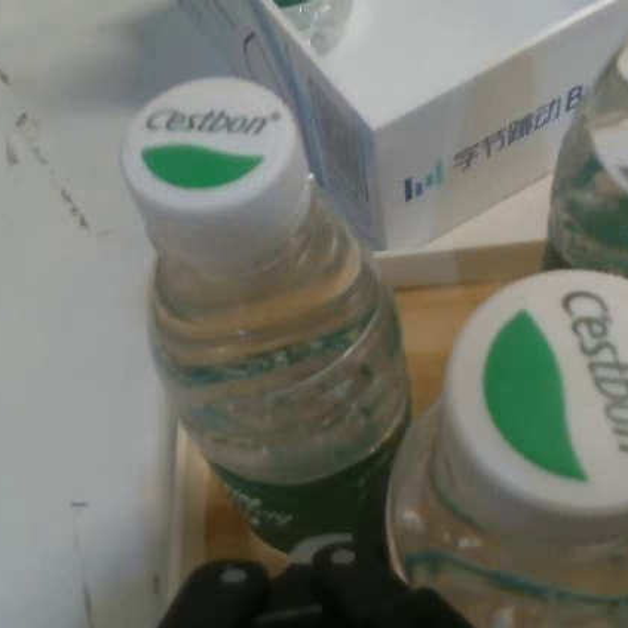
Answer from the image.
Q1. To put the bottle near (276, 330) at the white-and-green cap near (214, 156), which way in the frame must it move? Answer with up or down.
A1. Up.

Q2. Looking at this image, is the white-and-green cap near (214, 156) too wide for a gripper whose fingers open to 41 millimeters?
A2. No.

